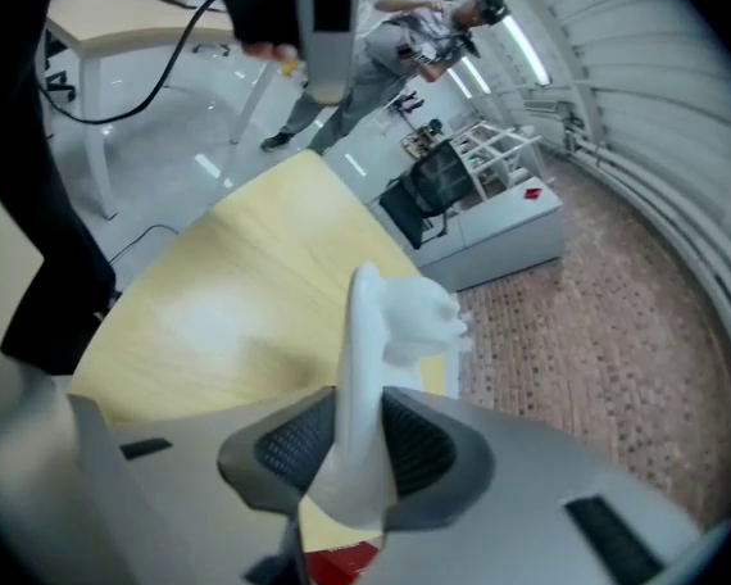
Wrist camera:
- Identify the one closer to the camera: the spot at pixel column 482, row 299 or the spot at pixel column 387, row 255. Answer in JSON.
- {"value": "spot at pixel column 387, row 255"}
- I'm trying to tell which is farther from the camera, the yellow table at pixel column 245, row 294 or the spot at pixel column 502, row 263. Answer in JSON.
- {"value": "spot at pixel column 502, row 263"}
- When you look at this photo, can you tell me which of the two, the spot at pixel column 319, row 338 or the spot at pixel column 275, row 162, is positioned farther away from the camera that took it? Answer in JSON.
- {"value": "spot at pixel column 275, row 162"}
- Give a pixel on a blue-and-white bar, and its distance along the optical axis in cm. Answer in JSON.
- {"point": null, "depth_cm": null}
